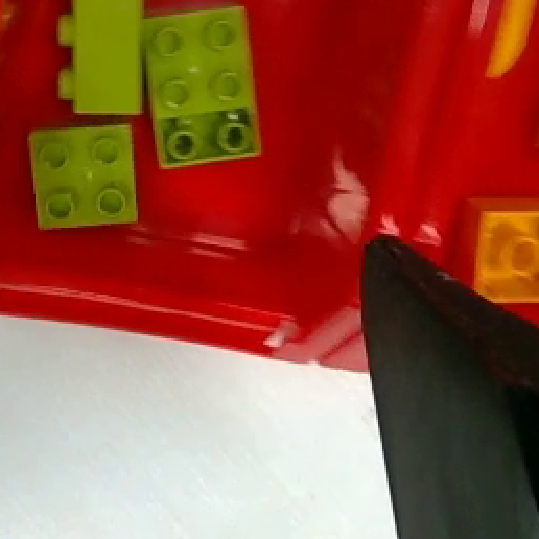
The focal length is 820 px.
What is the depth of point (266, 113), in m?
0.272
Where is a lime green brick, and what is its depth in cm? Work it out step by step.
Pixel: (84, 176)
Endpoints: (34, 180), (132, 173)
Size in pixels = √((132 - 34)² + (180 - 173)²) = 98 px
Real size ≈ 3.0 cm
Distance from the camera = focal length × real size / size in pixels = 820 × 3.0 / 98 = 25.1 cm
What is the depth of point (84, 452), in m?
0.296
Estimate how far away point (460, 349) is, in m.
0.093
